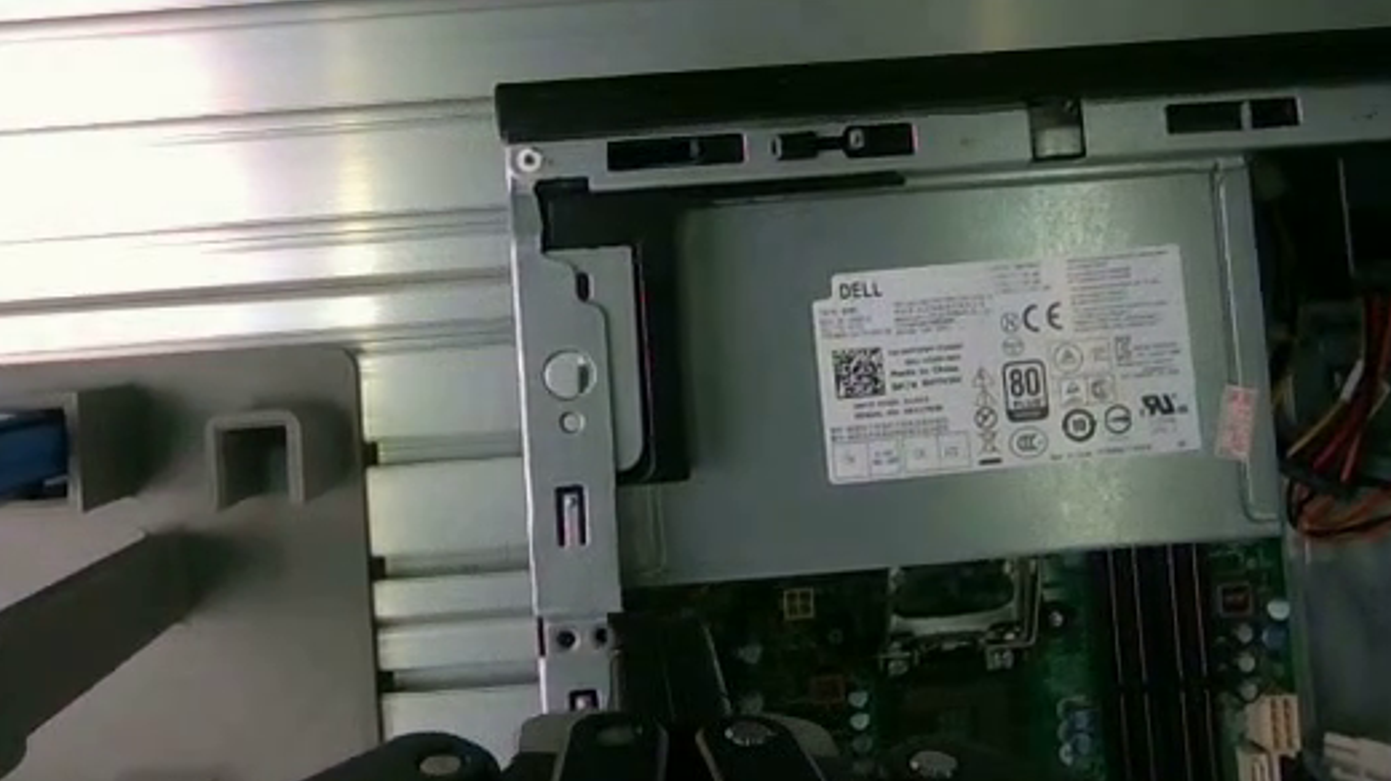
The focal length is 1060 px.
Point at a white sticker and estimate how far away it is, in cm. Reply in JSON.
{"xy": [988, 365], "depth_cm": 21.6}
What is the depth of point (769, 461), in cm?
21.5
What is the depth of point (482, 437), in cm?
37.2
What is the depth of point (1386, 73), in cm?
21.0
